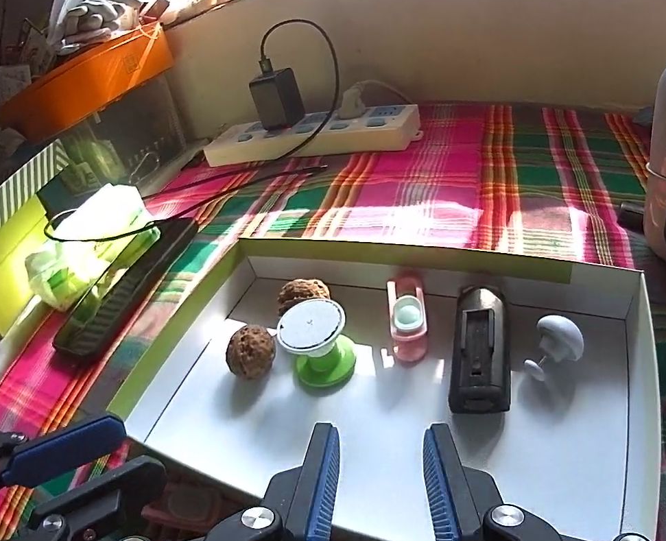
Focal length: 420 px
need distance pixel (398, 522) to pixel (595, 174)
Give it in inches. Answer in JSON.
Answer:
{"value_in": 12.5}
Give the depth of pixel (42, 214) relative to the camera. Give it in inches. Answer in JSON.
Answer:
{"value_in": 16.8}
which one is more distant pixel (540, 86) or pixel (398, 522)
Answer in JSON.
Answer:
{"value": "pixel (540, 86)"}
What is the distance between the camera and pixel (595, 174) in inches? Answer in JSON.
Answer:
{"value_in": 12.1}
How far from the camera would you say pixel (354, 416) is in inches? Answer in JSON.
Answer:
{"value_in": 7.5}
Can you tell me which is farther away, pixel (287, 405) or pixel (221, 105)? Answer in JSON.
Answer:
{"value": "pixel (221, 105)"}
